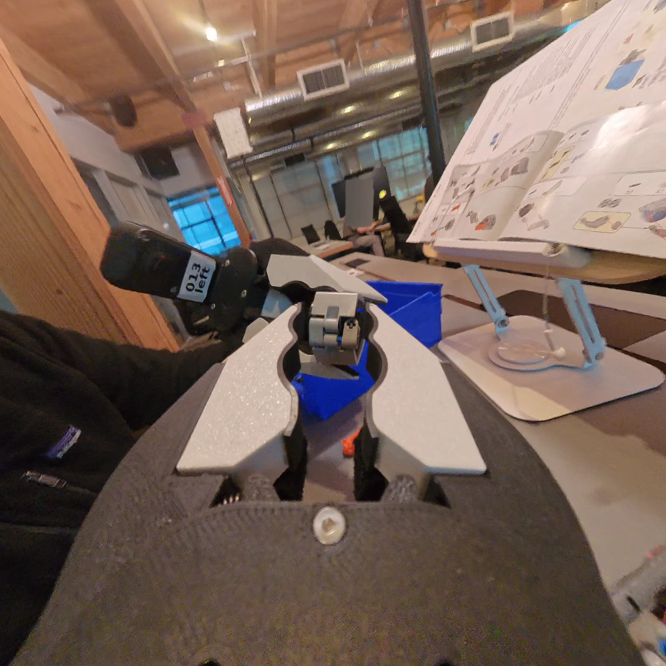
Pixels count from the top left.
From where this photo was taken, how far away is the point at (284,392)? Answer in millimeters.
81 mm
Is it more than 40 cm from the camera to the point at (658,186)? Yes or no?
No
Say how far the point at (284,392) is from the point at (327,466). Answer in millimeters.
286 mm
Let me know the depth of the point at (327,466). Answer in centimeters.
33.0 cm
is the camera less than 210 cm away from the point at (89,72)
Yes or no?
No
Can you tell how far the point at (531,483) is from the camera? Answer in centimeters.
6.0 cm
